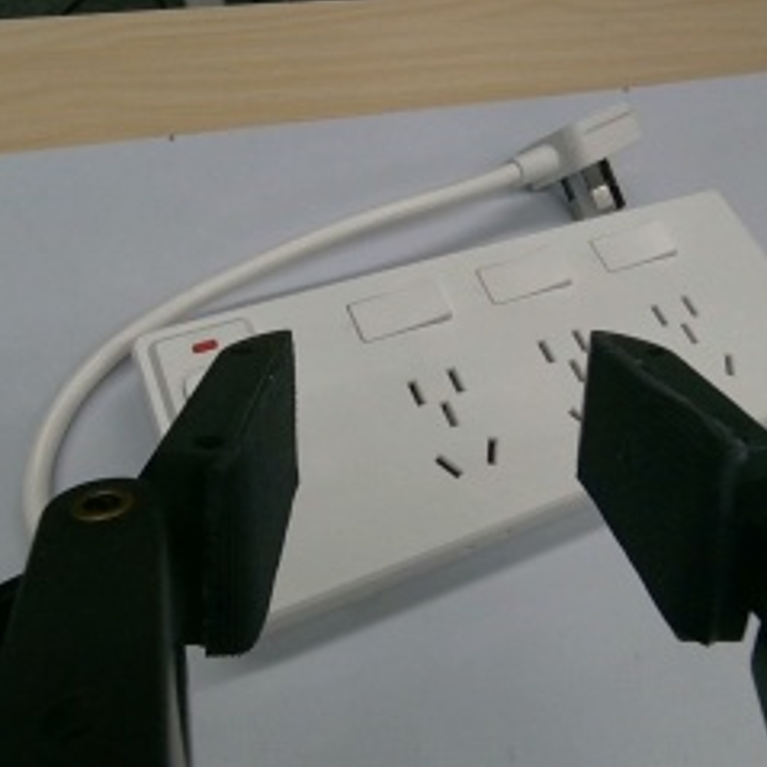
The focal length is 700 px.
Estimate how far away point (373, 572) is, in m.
0.176
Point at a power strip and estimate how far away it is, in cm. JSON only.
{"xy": [444, 341], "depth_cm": 20.7}
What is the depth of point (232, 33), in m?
0.316
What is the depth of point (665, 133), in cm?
29.8
